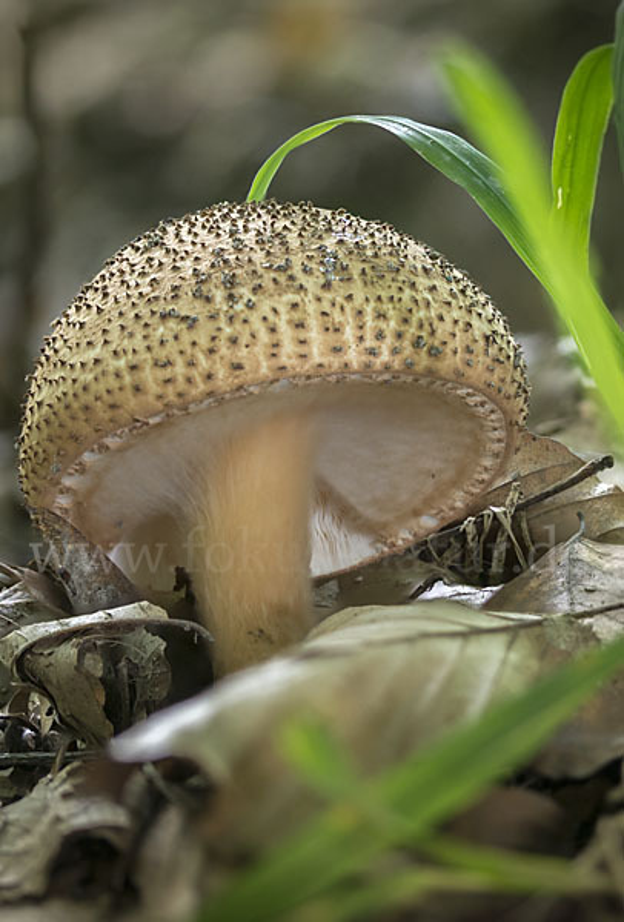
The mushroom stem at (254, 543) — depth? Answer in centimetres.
about 20.6 centimetres
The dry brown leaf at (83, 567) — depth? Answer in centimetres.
about 21.3 centimetres
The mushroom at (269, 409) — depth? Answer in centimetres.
about 19.5 centimetres
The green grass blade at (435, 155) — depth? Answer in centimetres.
about 19.9 centimetres
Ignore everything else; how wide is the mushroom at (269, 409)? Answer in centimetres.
about 7.9 centimetres
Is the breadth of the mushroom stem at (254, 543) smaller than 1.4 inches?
yes
